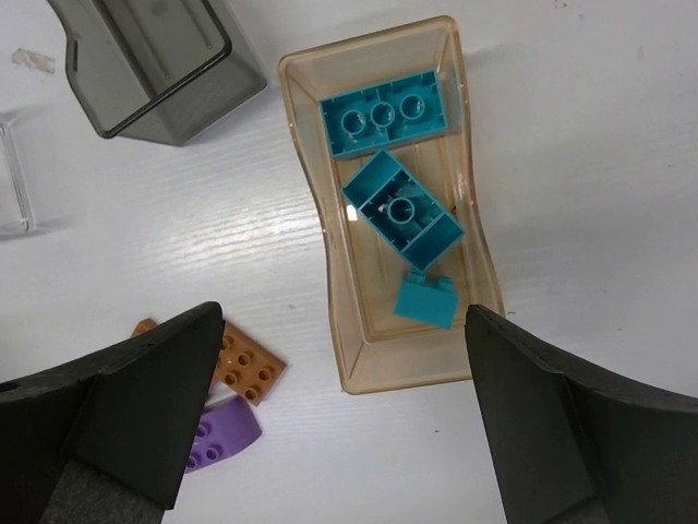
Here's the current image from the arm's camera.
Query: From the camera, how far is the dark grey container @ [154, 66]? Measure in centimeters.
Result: That's 26.1 cm.
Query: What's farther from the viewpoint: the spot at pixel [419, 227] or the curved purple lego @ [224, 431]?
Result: It would be the curved purple lego @ [224, 431].
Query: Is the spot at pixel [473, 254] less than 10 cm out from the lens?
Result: no
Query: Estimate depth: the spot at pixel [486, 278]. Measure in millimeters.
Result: It's 251 mm away.
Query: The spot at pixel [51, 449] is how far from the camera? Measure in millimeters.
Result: Looks like 68 mm.
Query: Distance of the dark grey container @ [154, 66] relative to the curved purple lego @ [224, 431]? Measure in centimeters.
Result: Approximately 23.1 cm.
